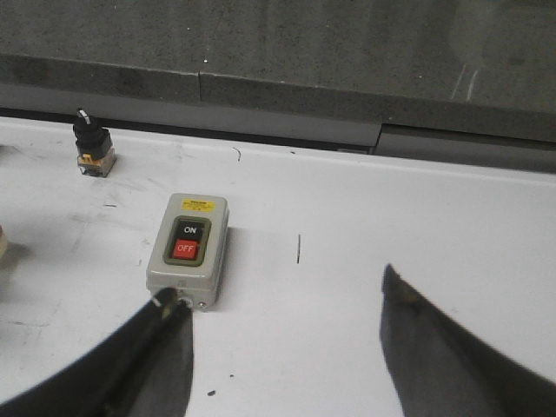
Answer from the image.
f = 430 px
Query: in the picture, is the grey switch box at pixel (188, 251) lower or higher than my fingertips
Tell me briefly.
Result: The grey switch box at pixel (188, 251) is higher in the picture.
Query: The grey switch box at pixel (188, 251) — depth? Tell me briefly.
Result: Estimated at 36.1 cm.
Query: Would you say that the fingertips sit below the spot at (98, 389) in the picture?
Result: No.
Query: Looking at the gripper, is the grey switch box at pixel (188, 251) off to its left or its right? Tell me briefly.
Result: Left.
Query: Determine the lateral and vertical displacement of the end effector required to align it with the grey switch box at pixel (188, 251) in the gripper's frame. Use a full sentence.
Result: It's 7.8 cm to the left and 9.8 cm down in the gripper's frame.
